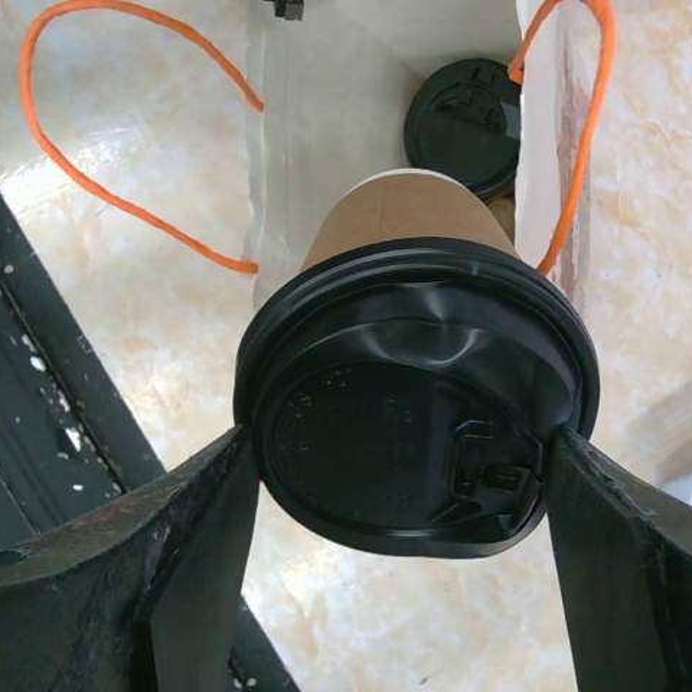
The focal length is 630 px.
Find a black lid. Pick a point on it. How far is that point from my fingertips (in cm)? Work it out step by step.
Where the fingertips would meet: pixel (404, 436), depth: about 14.9 cm
Black lid: pixel (415, 391), depth: about 13.1 cm
Forward = object depth - fingertip depth = 13.1 - 14.9 = -1.8 cm
Right of the fingertips: about 0.3 cm
Down from the fingertips: about -1.2 cm
Distance = sqrt(forward^2 + right^2 + down^2) = sqrt((-1.8)^2 + 0.3^2 + (-1.2)^2) = 2.2 cm
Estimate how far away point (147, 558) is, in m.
0.082
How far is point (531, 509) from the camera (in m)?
0.146
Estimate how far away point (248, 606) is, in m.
0.481
